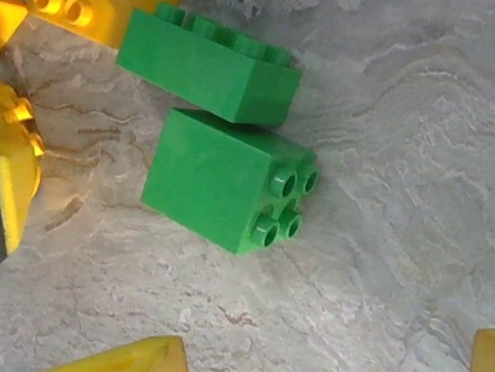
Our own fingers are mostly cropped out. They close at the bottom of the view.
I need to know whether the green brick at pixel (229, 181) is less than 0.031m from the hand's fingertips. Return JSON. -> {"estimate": false}
